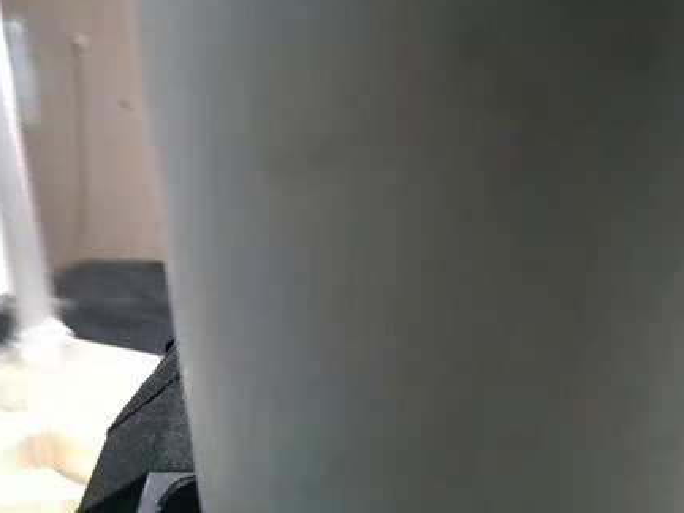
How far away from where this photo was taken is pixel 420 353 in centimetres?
5.0

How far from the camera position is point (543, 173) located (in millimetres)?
44

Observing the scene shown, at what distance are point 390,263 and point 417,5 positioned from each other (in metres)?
0.018

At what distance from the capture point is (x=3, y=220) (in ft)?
2.076

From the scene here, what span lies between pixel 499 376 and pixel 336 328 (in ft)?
0.043

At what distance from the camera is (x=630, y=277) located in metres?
0.048

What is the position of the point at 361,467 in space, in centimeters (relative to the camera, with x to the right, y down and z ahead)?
(0.2, 1.8, 5.6)

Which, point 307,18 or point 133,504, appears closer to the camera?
point 307,18

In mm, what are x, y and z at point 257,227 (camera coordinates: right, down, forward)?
(-7, -2, 50)

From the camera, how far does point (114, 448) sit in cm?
7.1

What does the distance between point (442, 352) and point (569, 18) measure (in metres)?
0.025

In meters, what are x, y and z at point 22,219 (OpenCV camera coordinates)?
(-0.342, -0.040, 0.665)

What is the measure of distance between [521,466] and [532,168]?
26mm

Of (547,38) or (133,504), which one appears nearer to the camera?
(547,38)

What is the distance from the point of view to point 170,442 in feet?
0.229

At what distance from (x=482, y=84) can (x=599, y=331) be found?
2.1 centimetres

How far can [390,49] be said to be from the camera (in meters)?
0.042

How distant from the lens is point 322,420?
5.5 cm

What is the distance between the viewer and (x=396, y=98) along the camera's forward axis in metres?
0.043
